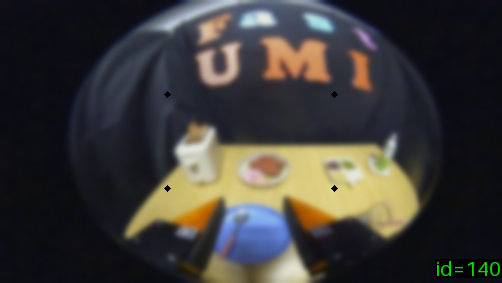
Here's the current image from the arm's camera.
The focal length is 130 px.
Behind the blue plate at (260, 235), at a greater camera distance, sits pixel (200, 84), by 433 millimetres.
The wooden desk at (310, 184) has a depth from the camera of 386 millimetres.
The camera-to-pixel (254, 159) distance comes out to 535 millimetres.
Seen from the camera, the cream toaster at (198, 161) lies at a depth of 369 millimetres.
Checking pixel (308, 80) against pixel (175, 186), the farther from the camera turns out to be pixel (308, 80).
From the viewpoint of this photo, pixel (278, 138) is 747 millimetres away.
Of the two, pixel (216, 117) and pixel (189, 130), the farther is pixel (216, 117).
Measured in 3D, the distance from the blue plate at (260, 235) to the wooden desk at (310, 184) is 248 millimetres.
